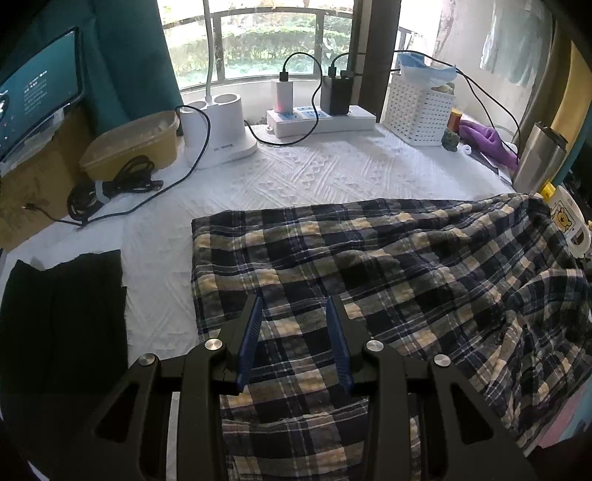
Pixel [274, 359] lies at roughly 0.14 meters from the camera.
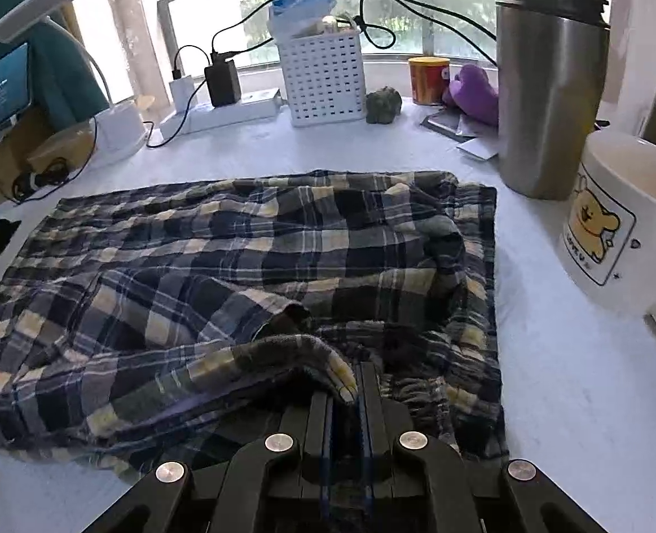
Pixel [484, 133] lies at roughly 0.31 meters from the camera.
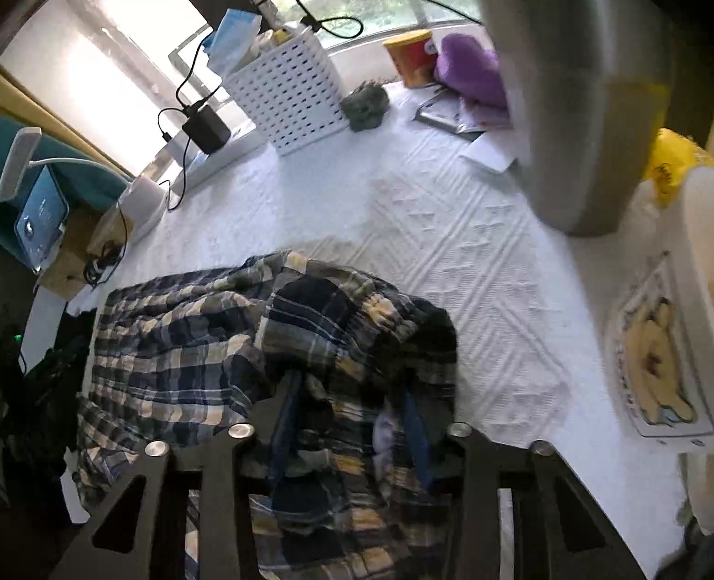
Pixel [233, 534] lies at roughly 0.04 meters from the camera.
